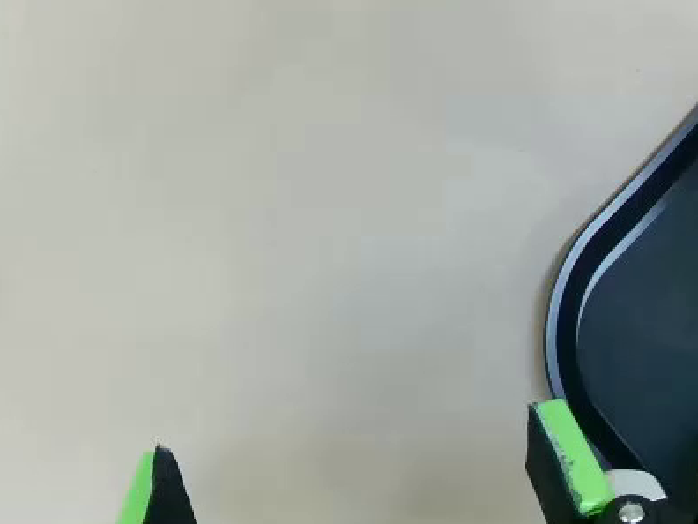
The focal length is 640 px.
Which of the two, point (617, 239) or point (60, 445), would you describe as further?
point (60, 445)

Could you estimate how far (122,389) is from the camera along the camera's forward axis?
25.5 centimetres

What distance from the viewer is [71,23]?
0.28 meters

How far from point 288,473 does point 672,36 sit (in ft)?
0.80

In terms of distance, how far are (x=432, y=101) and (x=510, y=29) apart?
47 millimetres

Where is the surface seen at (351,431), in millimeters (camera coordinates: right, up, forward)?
(2, -66, 242)

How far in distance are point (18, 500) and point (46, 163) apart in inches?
6.29

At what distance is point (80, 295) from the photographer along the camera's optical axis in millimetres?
262

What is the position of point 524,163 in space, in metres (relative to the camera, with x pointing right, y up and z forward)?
(0.070, 0.039, 0.244)

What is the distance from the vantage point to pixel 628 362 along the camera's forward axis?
0.751 ft

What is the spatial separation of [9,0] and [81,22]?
0.06 meters

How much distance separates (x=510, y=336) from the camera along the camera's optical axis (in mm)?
238

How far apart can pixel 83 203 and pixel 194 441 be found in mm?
115

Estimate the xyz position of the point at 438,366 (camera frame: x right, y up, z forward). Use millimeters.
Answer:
(34, -40, 240)

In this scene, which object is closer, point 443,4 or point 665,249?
point 665,249

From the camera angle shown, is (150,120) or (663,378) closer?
(663,378)

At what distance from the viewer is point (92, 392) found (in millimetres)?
257

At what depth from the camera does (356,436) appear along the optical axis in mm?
241

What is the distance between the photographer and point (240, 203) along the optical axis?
10.12 inches

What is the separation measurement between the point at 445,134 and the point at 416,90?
2.2cm

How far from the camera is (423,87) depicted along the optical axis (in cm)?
25.3
